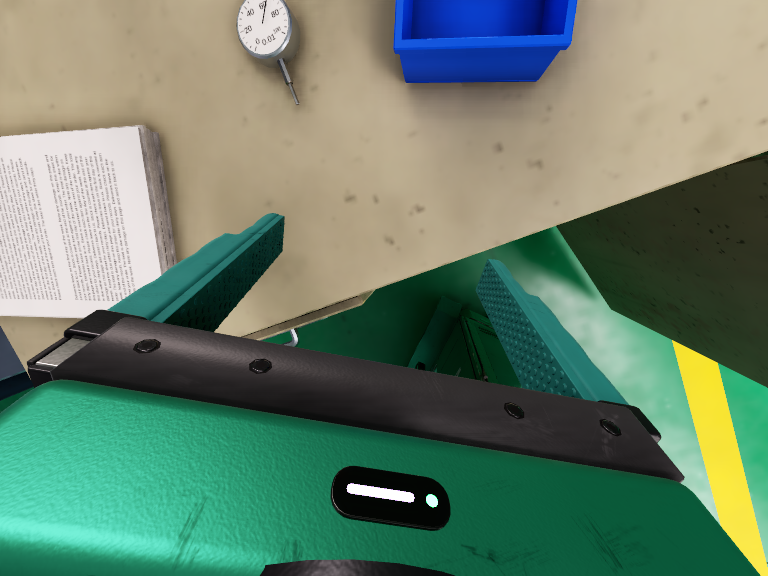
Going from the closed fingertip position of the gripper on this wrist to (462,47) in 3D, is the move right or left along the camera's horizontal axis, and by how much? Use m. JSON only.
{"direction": "right", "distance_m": 0.057}

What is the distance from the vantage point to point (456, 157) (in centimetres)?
31.7

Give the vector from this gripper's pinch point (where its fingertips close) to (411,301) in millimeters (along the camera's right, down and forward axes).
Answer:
(119, 80, 1194)

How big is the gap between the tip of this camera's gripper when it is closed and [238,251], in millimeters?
92

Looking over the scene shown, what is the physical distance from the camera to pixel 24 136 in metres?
0.358

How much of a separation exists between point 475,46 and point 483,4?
0.300 ft

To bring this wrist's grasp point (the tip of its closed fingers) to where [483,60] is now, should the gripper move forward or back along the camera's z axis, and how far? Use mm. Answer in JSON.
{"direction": "forward", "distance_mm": 53}

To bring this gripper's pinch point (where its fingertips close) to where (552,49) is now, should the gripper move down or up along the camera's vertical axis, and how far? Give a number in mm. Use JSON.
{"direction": "up", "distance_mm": 151}

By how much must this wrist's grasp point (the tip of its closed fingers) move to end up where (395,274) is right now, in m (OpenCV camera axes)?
(0.012, 0.007, 0.142)

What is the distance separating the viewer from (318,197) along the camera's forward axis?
346mm

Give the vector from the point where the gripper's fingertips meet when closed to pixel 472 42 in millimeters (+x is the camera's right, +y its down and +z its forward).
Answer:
(64, -157, 28)

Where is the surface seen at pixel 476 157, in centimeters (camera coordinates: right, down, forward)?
(9.0, -12.7, 31.4)

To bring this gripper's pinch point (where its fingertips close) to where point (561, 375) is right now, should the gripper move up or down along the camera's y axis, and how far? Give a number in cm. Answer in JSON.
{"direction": "down", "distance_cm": 5.2}

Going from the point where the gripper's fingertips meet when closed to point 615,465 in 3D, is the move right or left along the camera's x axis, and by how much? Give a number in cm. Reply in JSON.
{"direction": "right", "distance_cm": 4.8}

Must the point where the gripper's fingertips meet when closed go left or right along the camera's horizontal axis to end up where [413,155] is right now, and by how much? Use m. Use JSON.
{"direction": "right", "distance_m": 0.029}

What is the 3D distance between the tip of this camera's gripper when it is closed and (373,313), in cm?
124.0

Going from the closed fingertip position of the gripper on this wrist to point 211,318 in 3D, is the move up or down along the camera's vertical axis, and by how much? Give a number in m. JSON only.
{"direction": "down", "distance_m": 0.033}

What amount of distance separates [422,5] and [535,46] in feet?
0.417

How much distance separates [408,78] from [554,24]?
120 millimetres

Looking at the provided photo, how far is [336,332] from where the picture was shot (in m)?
1.485
